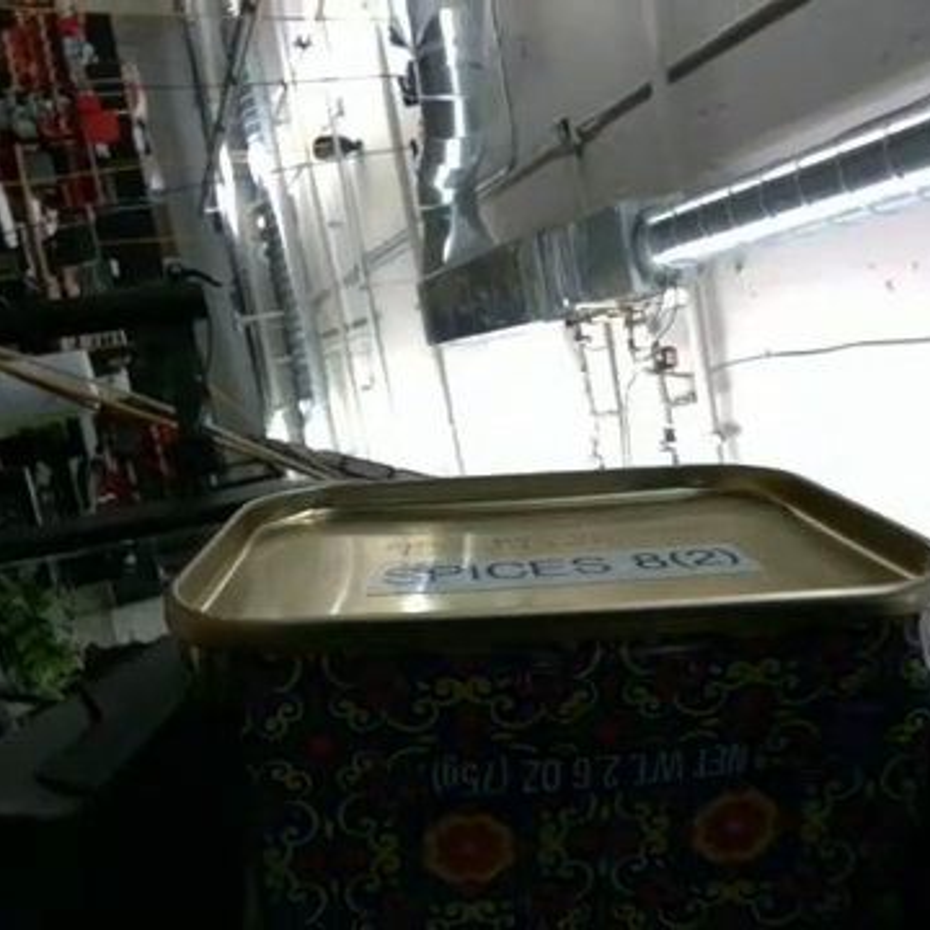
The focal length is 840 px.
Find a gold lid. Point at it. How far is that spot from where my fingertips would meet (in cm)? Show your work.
Where the fingertips would meet: pixel (534, 619), depth ≈ 11.0 cm
Gold lid: pixel (693, 546), depth ≈ 8.5 cm
Ahead = object depth - fingertip depth = 8.5 - 11.0 = -2.5 cm
Right of the fingertips ≈ 1.4 cm
Down from the fingertips ≈ -1.2 cm
Straight-line distance = sqrt(ahead^2 + right^2 + down^2) = sqrt((-2.5)^2 + 1.4^2 + (-1.2)^2) = 3.1 cm
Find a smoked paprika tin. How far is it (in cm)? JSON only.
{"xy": [572, 675], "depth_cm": 6.7}
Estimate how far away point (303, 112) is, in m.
5.590
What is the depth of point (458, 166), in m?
3.957
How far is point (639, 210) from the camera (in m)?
2.686
